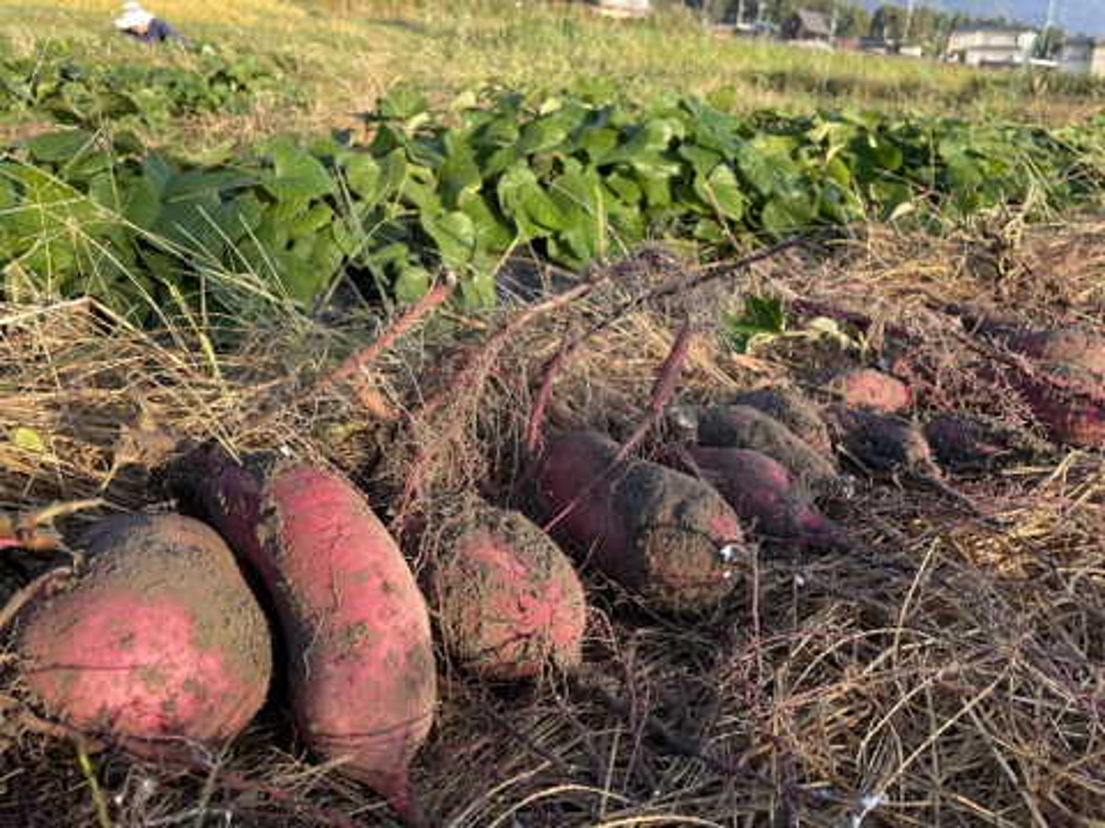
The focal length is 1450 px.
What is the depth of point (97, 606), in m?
0.928
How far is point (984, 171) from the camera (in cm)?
214.0
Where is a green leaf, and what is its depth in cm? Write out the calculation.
Pixel: (295, 173)
Edge pixels: (268, 150), (330, 194)
Apparent size = √((330 - 268)² + (194 - 150)²) = 76 px
Actual size ≈ 8.0 cm
Distance = focal length × actual size / apparent size = 1450 × 8.0 / 76 = 152.6 cm
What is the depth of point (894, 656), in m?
1.037
